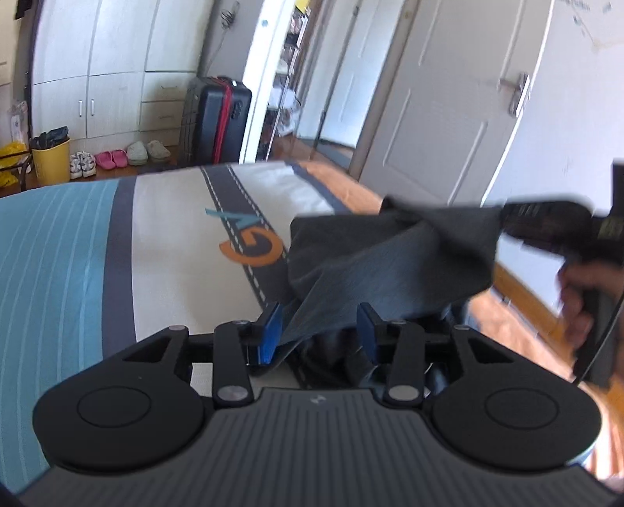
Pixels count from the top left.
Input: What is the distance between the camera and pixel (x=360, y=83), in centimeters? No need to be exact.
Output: around 241 cm
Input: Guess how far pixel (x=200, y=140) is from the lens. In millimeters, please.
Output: around 1029 mm
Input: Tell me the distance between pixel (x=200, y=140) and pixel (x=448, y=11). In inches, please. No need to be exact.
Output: around 59 in
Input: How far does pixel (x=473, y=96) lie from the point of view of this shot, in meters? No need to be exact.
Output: around 1.18 m
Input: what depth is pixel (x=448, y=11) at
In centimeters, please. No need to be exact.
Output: around 111 cm
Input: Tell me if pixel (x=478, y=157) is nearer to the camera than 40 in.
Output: nope
